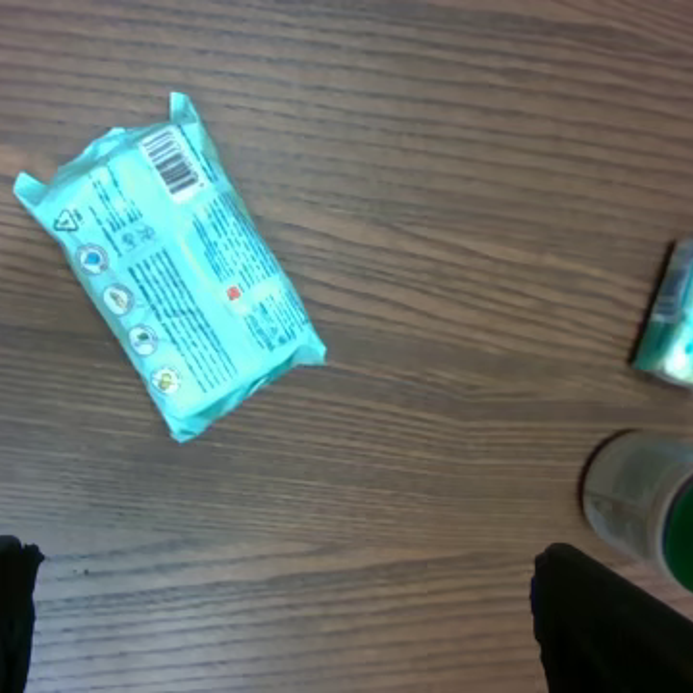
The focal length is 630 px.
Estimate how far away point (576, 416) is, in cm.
34.2
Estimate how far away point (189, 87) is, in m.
0.270
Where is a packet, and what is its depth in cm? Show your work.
Position in the image: (139, 210)
Opposite edges: (98, 139), (242, 398)
Apparent span = sqrt((242 - 98)^2 + (398 - 139)^2) = 296 px
True span: about 12.4 cm
Depth = focal length * true span / apparent span = 630 * 12.4 / 296 = 26.4 cm
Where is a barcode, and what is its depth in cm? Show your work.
Position in the image: (164, 147)
Opposite edges: (156, 133), (188, 196)
Apparent span = sqrt((188 - 156)^2 + (196 - 133)^2) = 71 px
True span: about 2.8 cm
Depth = focal length * true span / apparent span = 630 * 2.8 / 71 = 24.8 cm
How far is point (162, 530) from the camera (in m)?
0.294
